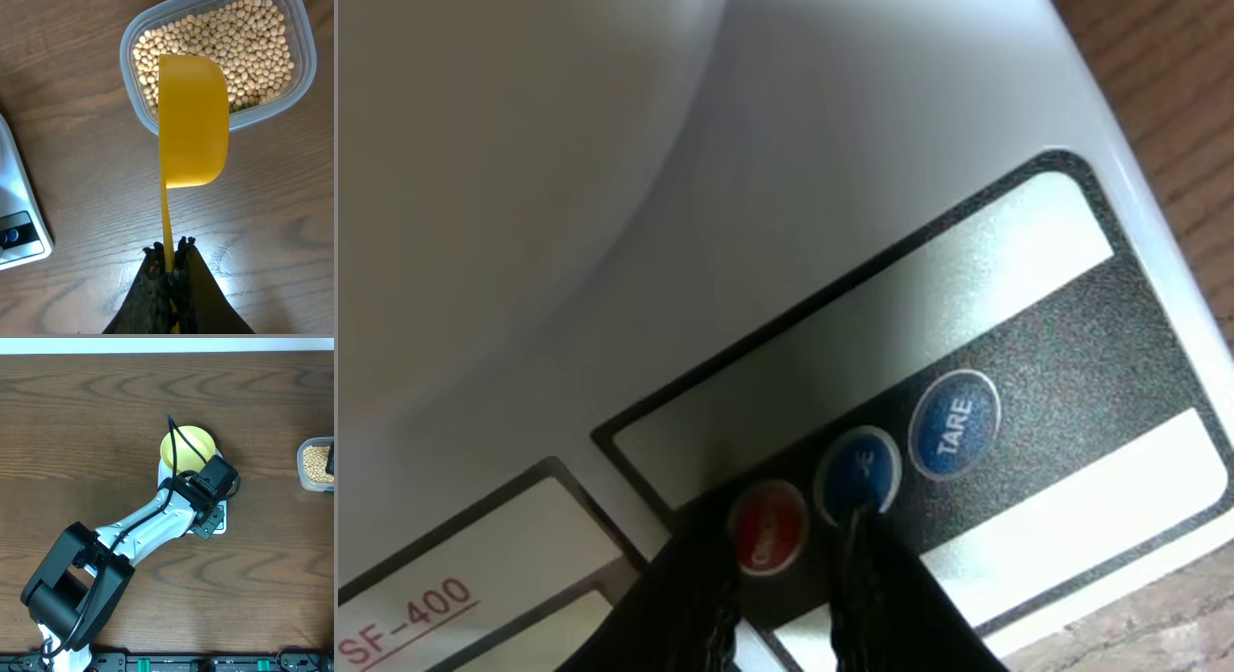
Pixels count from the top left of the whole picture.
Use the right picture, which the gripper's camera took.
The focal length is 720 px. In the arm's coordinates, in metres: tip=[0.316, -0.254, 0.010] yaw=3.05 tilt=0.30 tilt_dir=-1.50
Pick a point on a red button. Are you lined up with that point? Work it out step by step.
Red button: at (768, 531)
Going straight down, the gripper lands at: (782, 554)
Offset right in the picture ≈ -0.002 m
Offset up in the picture ≈ 0.004 m
Picture right, in the arm's axes = (cos(yaw), sin(yaw)) = (cos(3.05), sin(3.05)) = (-0.996, 0.091)
Picture up, in the arm's axes = (-sin(yaw), cos(yaw)) = (-0.091, -0.996)
Move = offset right * picture right + offset up * picture up = -0.002 * (-0.996, 0.091) + 0.004 * (-0.091, -0.996) = (0.002, -0.004) m
New position = tip + move = (0.316, -0.254) + (0.002, -0.004) = (0.318, -0.258) m
Length of the move = sqrt(0.002^2 + (-0.004)^2) = 0.004 m
Lined up (within 0.02 m)? 0.004 < 0.02, so yes
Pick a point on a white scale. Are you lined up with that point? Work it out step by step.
White scale: at (1028, 304)
Going straight down, the gripper lands at: (782, 554)
Offset right in the picture ≈ 0.030 m
Offset up in the picture ≈ 0.035 m
Picture right, in the arm's axes = (cos(yaw), sin(yaw)) = (cos(3.05), sin(3.05)) = (-0.996, 0.091)
Picture up, in the arm's axes = (-sin(yaw), cos(yaw)) = (-0.091, -0.996)
Move = offset right * picture right + offset up * picture up = 0.030 * (-0.996, 0.091) + 0.035 * (-0.091, -0.996) = (-0.033, -0.032) m
New position = tip + move = (0.316, -0.254) + (-0.033, -0.032) = (0.283, -0.286) m
Length of the move = sqrt((-0.033)^2 + (-0.032)^2) = 0.046 m
Lined up (within 0.02 m)? 0.046 >= 0.02, so no
